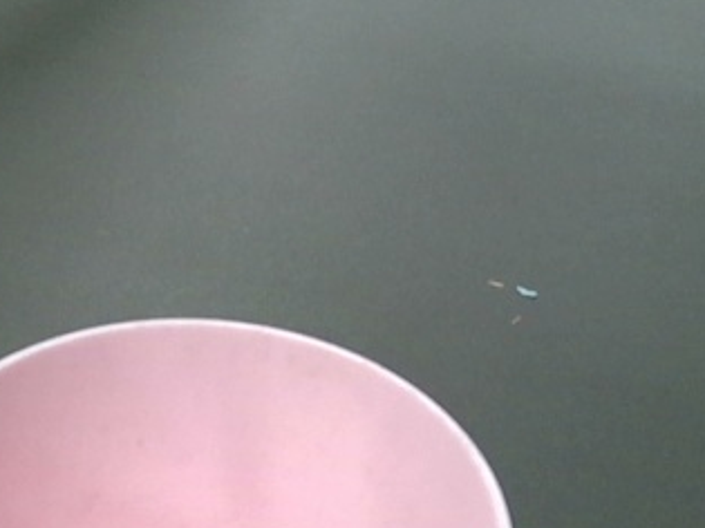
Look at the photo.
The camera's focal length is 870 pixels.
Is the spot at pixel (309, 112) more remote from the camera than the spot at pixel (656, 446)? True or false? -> True.
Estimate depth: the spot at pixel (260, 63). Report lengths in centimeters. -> 45.7 cm.
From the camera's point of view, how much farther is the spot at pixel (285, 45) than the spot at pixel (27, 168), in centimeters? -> 15.8 cm.
